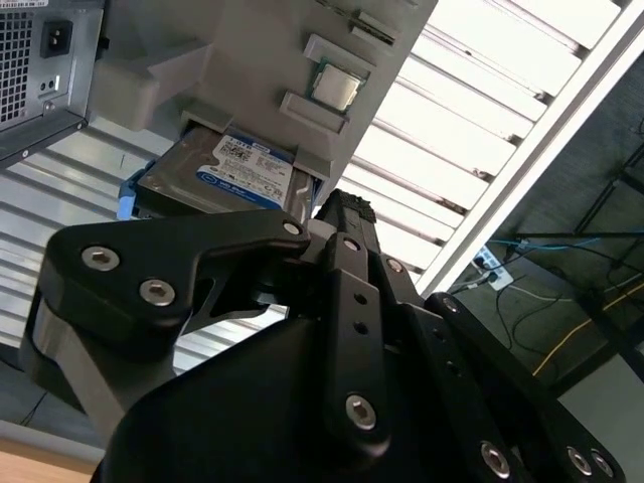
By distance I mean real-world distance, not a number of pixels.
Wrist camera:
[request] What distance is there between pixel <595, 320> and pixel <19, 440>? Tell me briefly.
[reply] roughly 1913 millimeters
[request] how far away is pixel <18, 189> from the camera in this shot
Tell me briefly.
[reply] I'd say 395 millimeters.
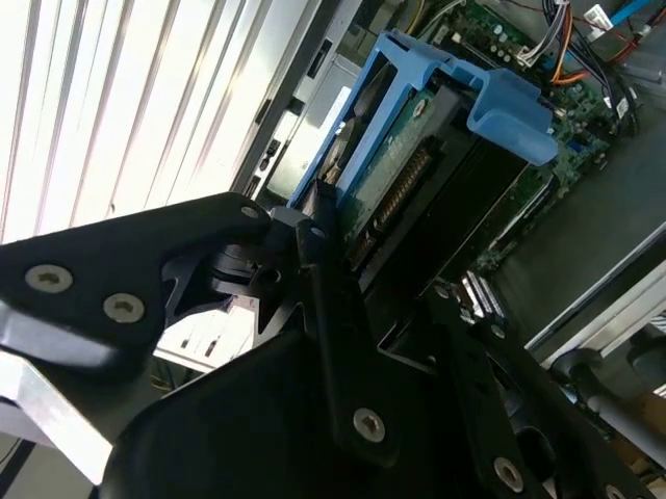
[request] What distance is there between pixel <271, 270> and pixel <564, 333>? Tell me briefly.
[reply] roughly 394 millimeters
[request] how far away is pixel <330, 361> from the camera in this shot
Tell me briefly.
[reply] I'd say 72 millimeters.
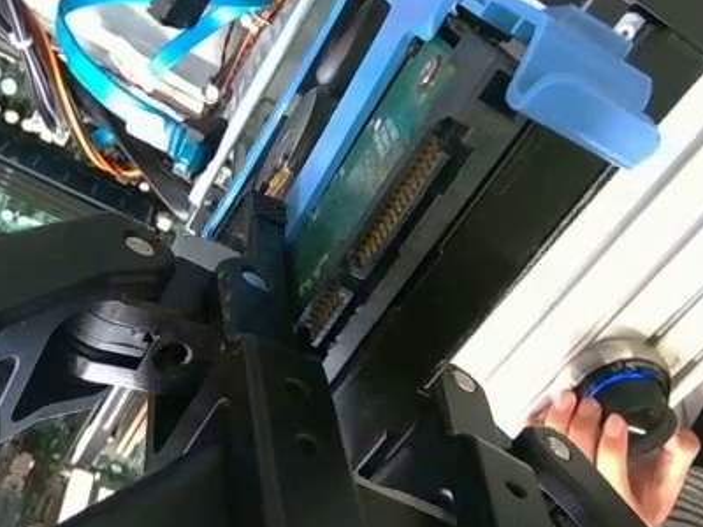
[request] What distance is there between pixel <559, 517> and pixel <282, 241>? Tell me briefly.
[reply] roughly 72 millimeters
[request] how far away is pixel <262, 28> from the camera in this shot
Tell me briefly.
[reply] I'd say 275 millimeters.
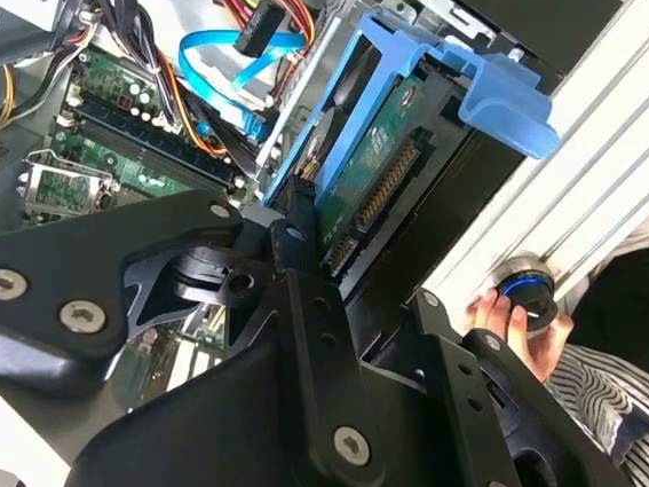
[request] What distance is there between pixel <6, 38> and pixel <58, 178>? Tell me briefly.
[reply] roughly 178 millimeters
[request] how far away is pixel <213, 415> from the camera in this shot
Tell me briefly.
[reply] I'd say 65 millimeters.
